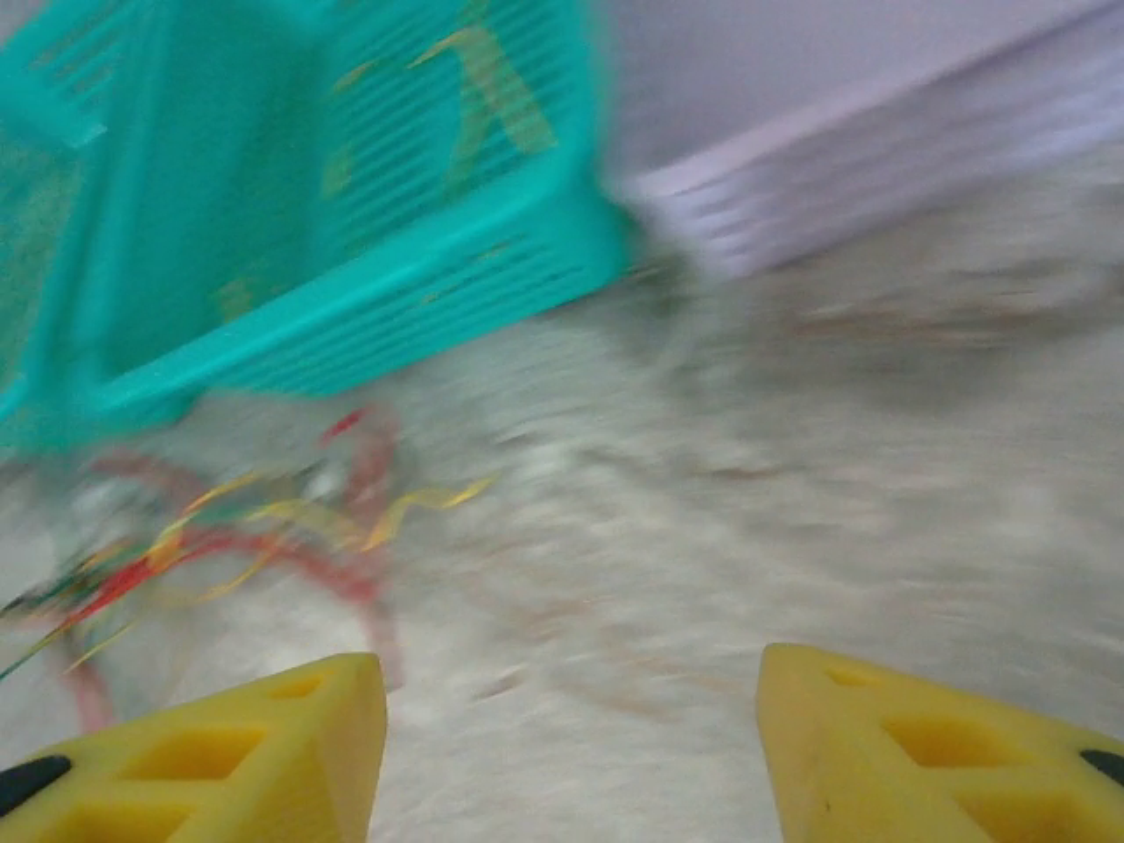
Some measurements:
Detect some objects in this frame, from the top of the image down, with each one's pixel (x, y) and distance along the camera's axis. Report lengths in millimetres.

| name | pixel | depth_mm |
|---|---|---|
| teal plastic basket | [55, 88] | 554 |
| teal plastic basket | [304, 197] | 423 |

